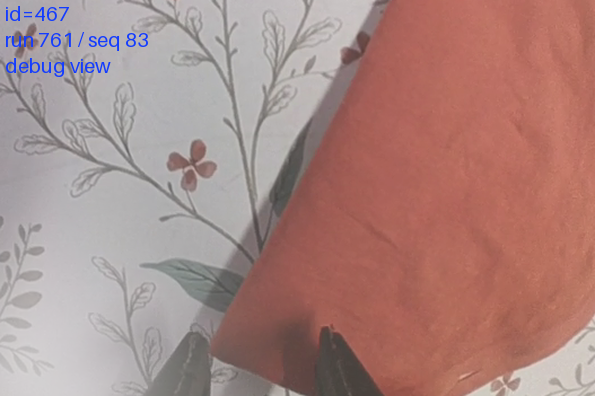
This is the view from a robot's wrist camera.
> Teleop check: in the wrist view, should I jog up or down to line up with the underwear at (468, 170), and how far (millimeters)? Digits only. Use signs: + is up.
+36
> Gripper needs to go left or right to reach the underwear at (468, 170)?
right
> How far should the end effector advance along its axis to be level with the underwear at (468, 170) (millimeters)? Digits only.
32
